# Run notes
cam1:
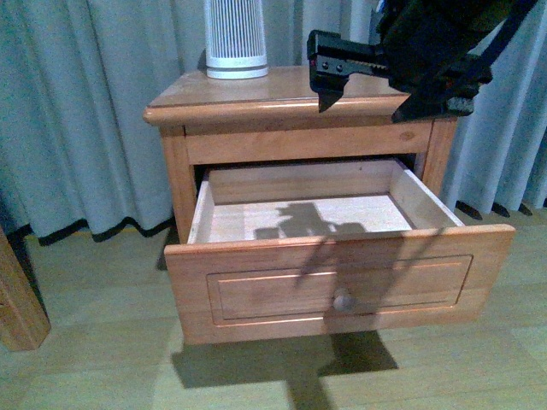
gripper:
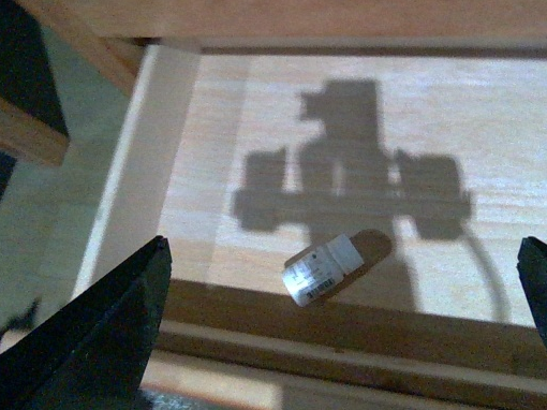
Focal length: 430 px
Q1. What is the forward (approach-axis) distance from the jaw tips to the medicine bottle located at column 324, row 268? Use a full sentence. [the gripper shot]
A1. Only counting the approach direction, the medicine bottle located at column 324, row 268 is forward of the fingertip plane by 0.145 m.

